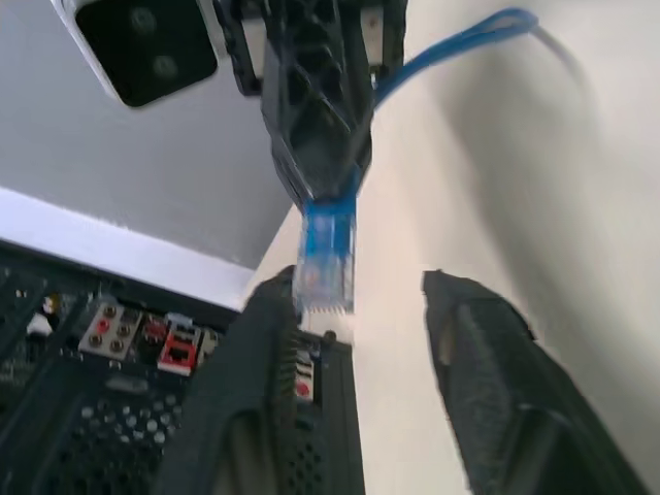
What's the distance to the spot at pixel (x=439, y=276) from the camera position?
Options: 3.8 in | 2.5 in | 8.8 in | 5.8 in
3.8 in
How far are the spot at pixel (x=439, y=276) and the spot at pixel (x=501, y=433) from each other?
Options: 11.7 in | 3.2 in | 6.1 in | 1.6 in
1.6 in
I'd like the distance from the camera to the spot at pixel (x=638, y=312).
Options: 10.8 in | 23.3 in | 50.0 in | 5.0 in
5.0 in
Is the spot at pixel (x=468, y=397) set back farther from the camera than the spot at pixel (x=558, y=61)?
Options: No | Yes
No
